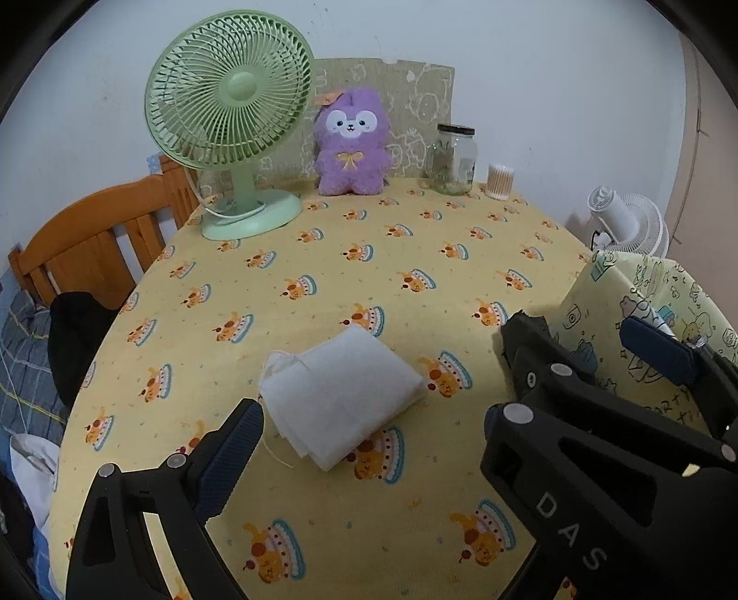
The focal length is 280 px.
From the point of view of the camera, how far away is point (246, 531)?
11.7 cm

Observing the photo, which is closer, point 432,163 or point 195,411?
point 195,411

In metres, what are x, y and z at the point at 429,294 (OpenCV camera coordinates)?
(0.055, -0.027, 0.269)

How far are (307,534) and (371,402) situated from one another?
0.283ft

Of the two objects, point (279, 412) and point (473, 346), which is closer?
point (279, 412)

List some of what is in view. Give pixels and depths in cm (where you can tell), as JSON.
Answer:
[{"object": "yellow tablecloth", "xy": [323, 285], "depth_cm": 27.7}, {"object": "white fan", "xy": [623, 221]}, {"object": "green desk fan", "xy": [230, 92]}, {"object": "purple plush", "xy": [351, 142], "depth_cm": 42.0}, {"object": "glass jar", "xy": [452, 162]}]

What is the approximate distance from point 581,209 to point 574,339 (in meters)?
0.790

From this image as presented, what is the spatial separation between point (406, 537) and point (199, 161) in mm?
398

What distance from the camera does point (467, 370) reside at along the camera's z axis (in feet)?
0.667

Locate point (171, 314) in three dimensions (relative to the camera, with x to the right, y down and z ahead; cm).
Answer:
(-21.1, -0.9, 24.6)

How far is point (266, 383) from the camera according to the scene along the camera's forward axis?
161mm

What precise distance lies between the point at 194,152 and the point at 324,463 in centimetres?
33.7

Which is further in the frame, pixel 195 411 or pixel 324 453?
pixel 195 411

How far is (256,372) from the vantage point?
20.0cm

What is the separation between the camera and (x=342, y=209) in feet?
1.393

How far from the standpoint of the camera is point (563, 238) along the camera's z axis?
1.287 ft

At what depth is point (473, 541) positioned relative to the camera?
115 millimetres

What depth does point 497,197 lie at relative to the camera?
20.03 inches
